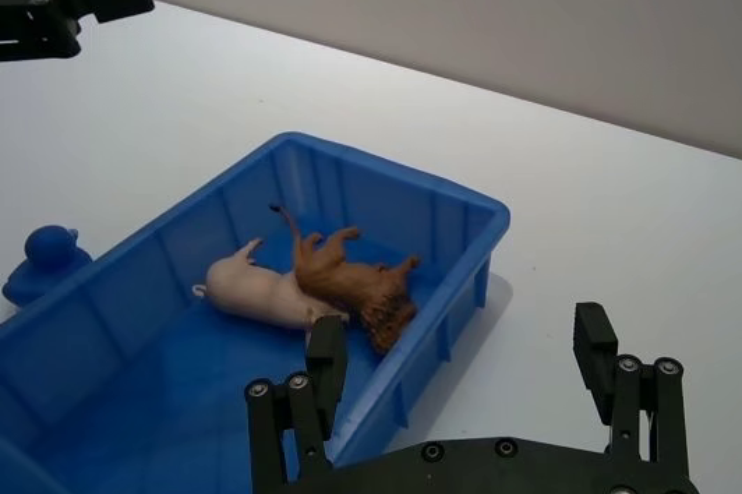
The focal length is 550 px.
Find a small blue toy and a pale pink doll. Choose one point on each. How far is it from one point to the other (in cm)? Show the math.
Small blue toy: at (43, 256), depth ≈ 34.7 cm
Pale pink doll: at (264, 285), depth ≈ 33.1 cm
Difference in the image plane ≈ 14.8 cm
Depth difference = 34.7 - 33.1 = 1.6 cm
Distance = √(difference in the image plane² + depth difference²) = √(14.8² + 1.6²) = 14.9 cm
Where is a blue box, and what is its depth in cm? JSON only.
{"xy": [400, 172], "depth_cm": 35.5}
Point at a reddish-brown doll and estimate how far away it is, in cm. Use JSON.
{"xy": [359, 279], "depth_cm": 32.8}
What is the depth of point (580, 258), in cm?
39.5
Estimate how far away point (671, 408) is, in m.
0.138
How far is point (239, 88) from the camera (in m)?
0.589
